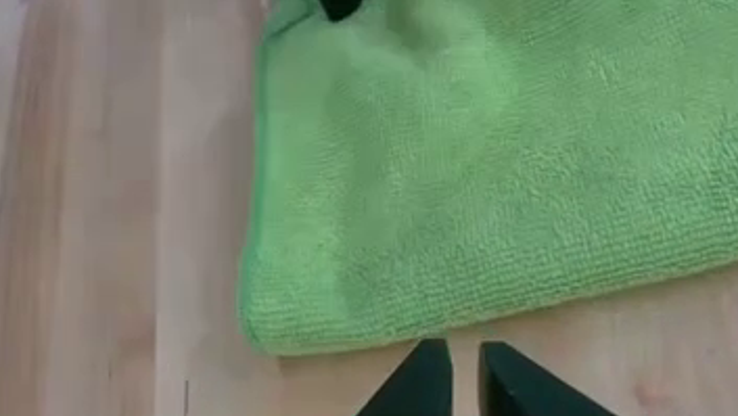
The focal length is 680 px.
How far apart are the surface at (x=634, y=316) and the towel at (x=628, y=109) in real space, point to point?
Roughly 63 mm in a straight line.
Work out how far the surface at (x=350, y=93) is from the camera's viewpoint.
Roughly 242 mm.
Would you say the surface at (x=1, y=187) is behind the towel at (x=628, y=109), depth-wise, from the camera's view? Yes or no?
yes
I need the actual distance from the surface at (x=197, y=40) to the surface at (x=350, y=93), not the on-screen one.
My estimate is 82 mm.
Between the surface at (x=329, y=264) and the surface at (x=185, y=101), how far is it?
Straight line: 103 mm.
